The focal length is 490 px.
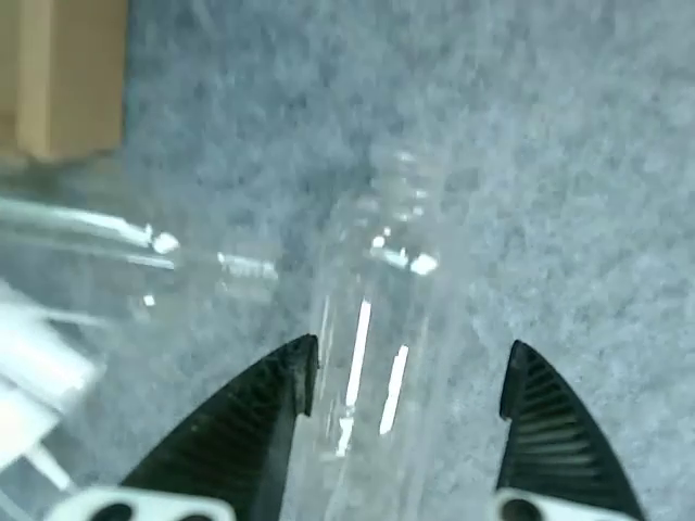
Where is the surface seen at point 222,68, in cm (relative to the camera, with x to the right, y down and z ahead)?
(-3.8, -5.3, 13.5)

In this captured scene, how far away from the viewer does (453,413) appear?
170 millimetres

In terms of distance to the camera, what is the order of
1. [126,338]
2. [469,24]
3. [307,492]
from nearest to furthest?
[469,24] < [126,338] < [307,492]

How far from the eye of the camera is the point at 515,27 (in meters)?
0.14

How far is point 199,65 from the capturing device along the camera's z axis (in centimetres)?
13.5

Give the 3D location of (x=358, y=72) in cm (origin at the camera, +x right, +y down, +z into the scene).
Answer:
(0.0, -5.3, 13.7)

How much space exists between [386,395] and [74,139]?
0.387ft

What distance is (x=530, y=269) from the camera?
0.16 meters

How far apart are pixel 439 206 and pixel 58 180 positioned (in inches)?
4.41

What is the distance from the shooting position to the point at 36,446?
157 mm

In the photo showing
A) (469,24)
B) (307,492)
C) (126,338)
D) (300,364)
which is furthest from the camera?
(307,492)

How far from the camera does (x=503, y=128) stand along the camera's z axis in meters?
0.14

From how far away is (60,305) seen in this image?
0.501 feet

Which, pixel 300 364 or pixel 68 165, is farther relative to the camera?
pixel 68 165

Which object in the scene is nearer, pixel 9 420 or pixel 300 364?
pixel 300 364

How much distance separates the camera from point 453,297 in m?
0.16

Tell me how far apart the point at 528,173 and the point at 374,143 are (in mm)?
47

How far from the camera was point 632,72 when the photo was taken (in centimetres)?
14.1

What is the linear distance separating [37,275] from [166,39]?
0.08 metres

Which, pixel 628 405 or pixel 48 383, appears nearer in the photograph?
pixel 48 383

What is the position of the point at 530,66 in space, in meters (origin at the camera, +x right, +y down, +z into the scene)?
(0.048, -0.055, 0.139)

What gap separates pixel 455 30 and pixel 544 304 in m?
0.09
